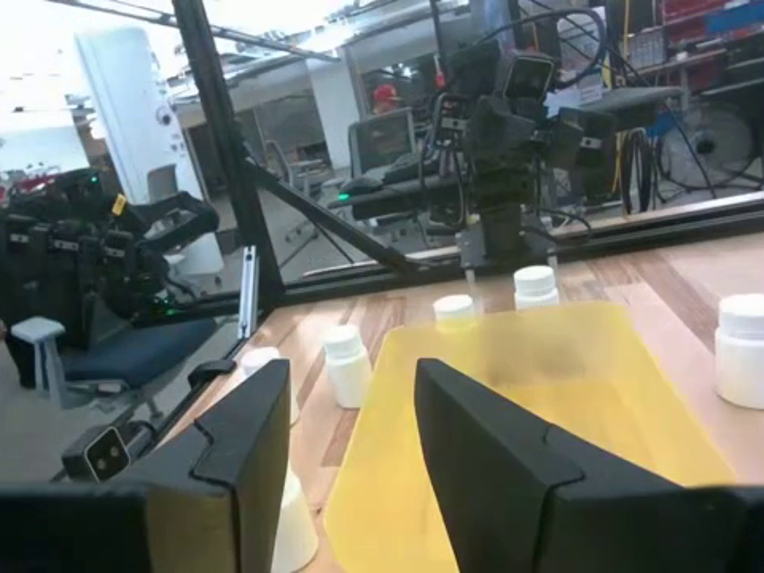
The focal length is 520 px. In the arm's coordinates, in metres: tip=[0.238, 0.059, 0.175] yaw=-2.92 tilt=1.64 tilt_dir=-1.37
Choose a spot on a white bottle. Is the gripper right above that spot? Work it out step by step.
White bottle: at (756, 360)
Going straight down, the gripper lands: below the image
Gap right in the image ~ 0.258 m
Gap up in the image ~ 0.208 m
Image right, in the arm's axes = (cos(yaw), sin(yaw)) = (cos(-2.92), sin(-2.92)) = (-0.976, -0.220)
Image up, in the arm's axes = (-sin(yaw), cos(yaw)) = (0.220, -0.976)
Move = gap right * image right + gap up * image up = 0.258 * (-0.976, -0.220) + 0.208 * (0.220, -0.976) = (-0.206, -0.260) m
Target = tip + move = (0.238, 0.059) + (-0.206, -0.260) = (0.032, -0.201) m
Distance to move = sqrt((-0.206)**2 + (-0.260)**2) = 0.332 m
Lined up (within 0.02 m)? 0.332 >= 0.02, so no
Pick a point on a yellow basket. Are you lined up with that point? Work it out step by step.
Yellow basket: at (562, 357)
Going straight down, the gripper lands: below the image
Gap right in the image ~ 0.175 m
Gap up in the image ~ 0.303 m
Image right, in the arm's axes = (cos(yaw), sin(yaw)) = (cos(-2.92), sin(-2.92)) = (-0.976, -0.220)
Image up, in the arm's axes = (-sin(yaw), cos(yaw)) = (0.220, -0.976)
Move = gap right * image right + gap up * image up = 0.175 * (-0.976, -0.220) + 0.303 * (0.220, -0.976) = (-0.104, -0.334) m
Target = tip + move = (0.238, 0.059) + (-0.104, -0.334) = (0.134, -0.275) m
Distance to move = sqrt((-0.104)**2 + (-0.334)**2) = 0.350 m
Lined up (within 0.02 m)? 0.350 >= 0.02, so no
